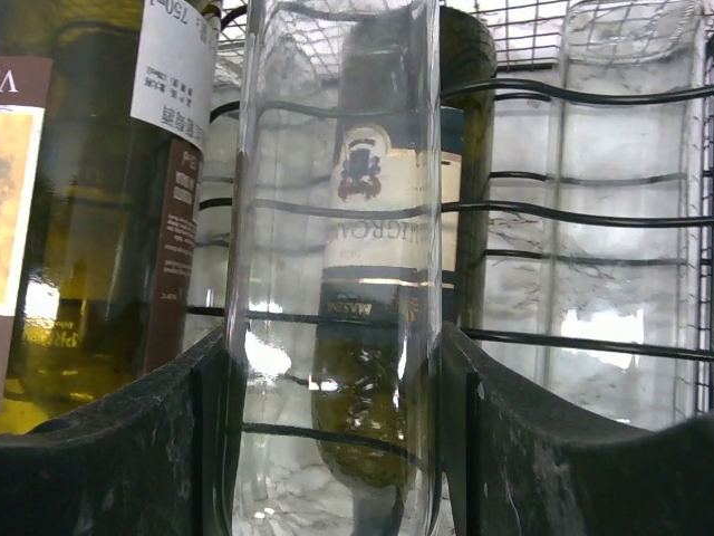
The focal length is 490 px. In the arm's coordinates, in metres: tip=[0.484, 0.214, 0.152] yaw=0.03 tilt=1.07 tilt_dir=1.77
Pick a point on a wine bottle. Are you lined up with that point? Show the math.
Wine bottle: pixel (468, 47)
Where the gripper would land if lowered straight down: (340, 332)
Error right in the picture ≈ 0.040 m
Error up in the picture ≈ 0.124 m
Picture right, in the arm's axes = (cos(yaw), sin(yaw)) = (cos(0.03), sin(0.03)) = (1.000, 0.030)
Picture up, in the arm's axes = (-sin(yaw), cos(yaw)) = (-0.030, 1.000)
Move = error right × picture right + error up × picture up = 0.040 × (1.000, 0.030) + 0.124 × (-0.030, 1.000) = (0.036, 0.125) m
Goal = tip + move = (0.484, 0.214) + (0.036, 0.125) = (0.520, 0.339) m
Length of the move = √(0.036² + 0.125²) = 0.130 m
Lined up (within 0.02 m)? 0.130 ≥ 0.02, so no
